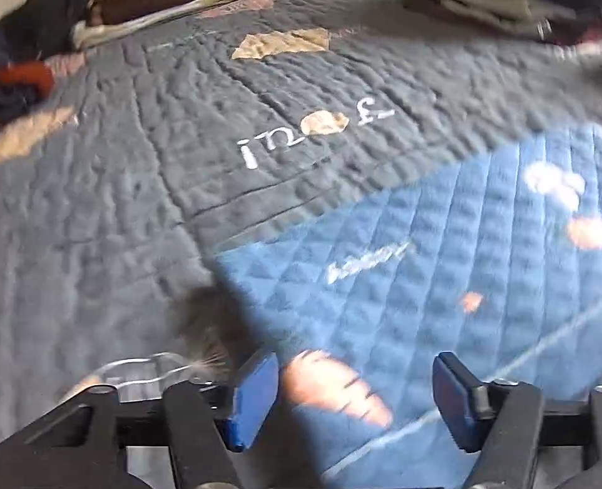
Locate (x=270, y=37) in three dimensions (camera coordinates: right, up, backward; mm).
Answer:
(-73, 434, -921)

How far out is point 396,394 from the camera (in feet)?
0.774

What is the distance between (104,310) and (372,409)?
0.231m

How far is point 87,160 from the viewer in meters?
0.568

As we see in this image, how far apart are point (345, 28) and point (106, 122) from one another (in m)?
0.515

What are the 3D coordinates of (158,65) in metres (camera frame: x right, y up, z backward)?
(-0.302, 0.367, -0.891)

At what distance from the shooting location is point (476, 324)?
10.37 inches

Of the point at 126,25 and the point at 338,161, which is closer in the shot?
the point at 338,161

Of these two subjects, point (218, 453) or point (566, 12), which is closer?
point (218, 453)

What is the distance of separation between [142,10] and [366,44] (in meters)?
0.834

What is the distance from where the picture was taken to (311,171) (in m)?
0.466

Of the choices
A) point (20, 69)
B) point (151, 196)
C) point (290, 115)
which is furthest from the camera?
point (20, 69)

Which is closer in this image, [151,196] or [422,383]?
[422,383]

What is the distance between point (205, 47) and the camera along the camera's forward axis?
0.935 meters

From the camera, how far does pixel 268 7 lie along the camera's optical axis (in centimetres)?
118.6

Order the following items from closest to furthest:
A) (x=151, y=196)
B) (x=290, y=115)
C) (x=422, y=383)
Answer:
(x=422, y=383) < (x=151, y=196) < (x=290, y=115)

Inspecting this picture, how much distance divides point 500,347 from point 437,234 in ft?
0.336

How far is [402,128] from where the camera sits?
51.8 cm

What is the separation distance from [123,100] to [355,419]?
0.701 m

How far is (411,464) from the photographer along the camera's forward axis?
0.205 metres

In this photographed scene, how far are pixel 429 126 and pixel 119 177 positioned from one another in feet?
1.193

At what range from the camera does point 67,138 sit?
0.653 meters

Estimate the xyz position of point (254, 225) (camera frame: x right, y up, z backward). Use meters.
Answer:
(-0.041, 0.017, -0.412)
